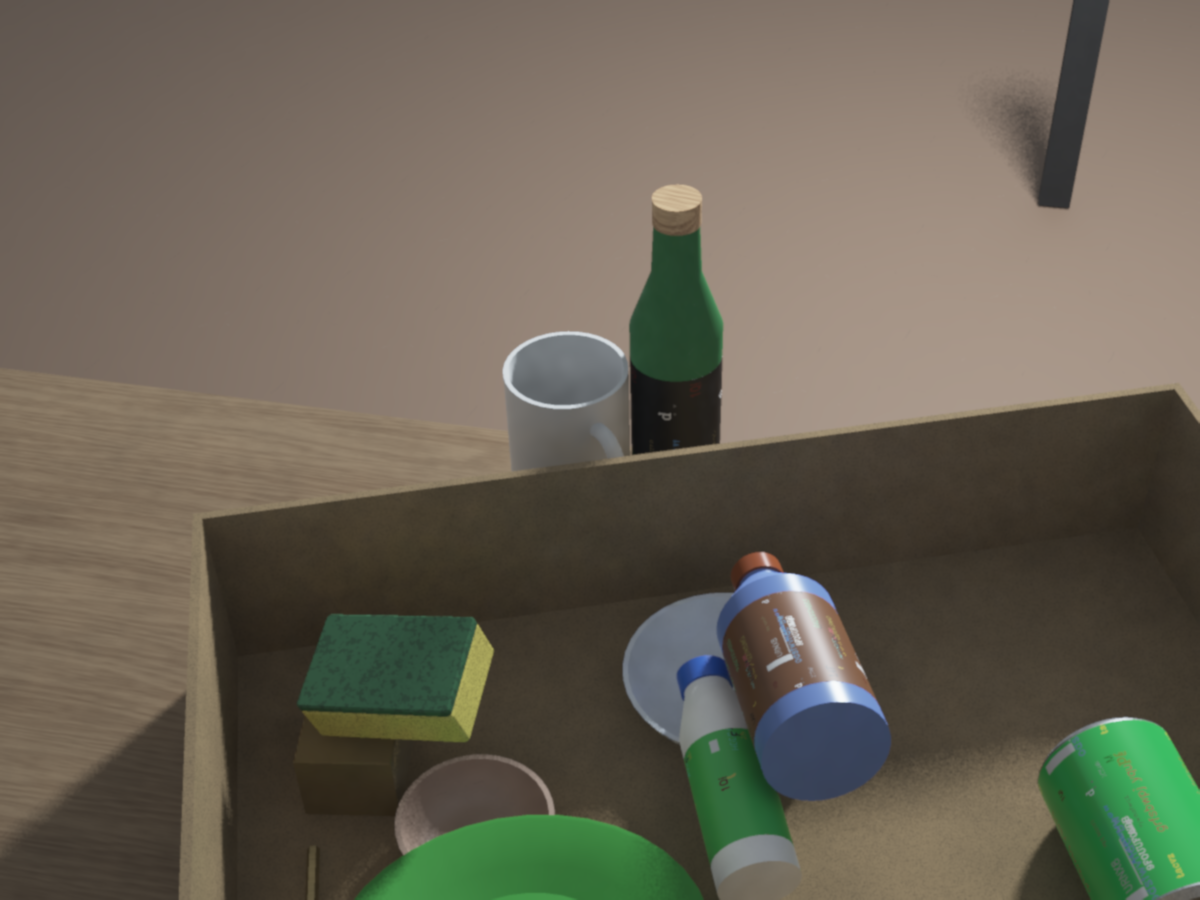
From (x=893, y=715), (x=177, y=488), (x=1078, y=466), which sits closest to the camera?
(x=893, y=715)

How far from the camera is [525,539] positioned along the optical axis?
37.77 inches

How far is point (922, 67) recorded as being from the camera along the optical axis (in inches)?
130.00

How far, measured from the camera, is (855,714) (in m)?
0.787

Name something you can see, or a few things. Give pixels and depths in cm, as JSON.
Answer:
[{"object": "bottle", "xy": [799, 683], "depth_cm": 79.4}, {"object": "mug", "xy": [564, 383], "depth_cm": 107.0}]

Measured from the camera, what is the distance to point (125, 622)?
1.011m

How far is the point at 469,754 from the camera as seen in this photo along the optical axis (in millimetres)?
919

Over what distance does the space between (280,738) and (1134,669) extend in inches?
20.18

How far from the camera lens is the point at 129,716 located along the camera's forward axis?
3.121 ft

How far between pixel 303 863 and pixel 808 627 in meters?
0.304

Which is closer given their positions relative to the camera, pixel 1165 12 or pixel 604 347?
pixel 604 347

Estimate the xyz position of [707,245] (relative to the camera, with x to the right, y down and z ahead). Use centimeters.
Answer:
(19.1, -36.4, 281.5)

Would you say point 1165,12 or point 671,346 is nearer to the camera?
point 671,346

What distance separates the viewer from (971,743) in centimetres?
91.5

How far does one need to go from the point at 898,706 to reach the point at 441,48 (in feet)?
8.999

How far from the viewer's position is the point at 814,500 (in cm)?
98.0

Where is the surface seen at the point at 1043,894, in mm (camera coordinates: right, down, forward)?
(235, 235, 837)

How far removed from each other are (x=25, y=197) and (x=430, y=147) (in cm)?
77.4
